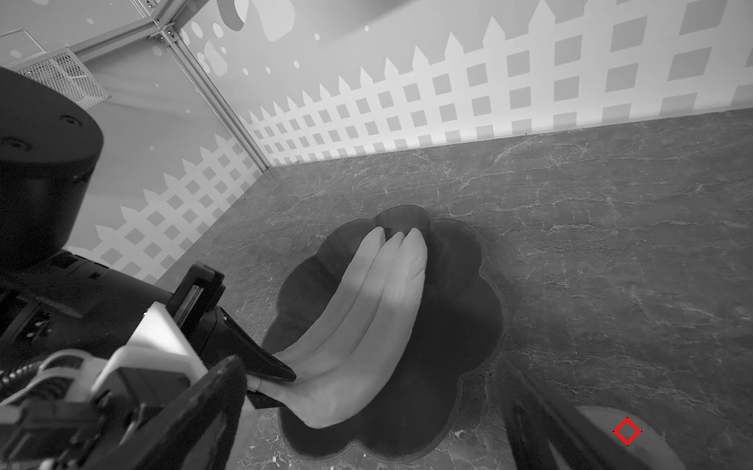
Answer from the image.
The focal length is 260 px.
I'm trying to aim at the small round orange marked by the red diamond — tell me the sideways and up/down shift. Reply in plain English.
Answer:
The end effector points straight at the small round orange marked by the red diamond after shifting 5.6 inches right and 2.9 inches down.
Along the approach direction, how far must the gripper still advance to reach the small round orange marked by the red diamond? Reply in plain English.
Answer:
The axial distance from the jaws to the small round orange marked by the red diamond is 0.7 inches.
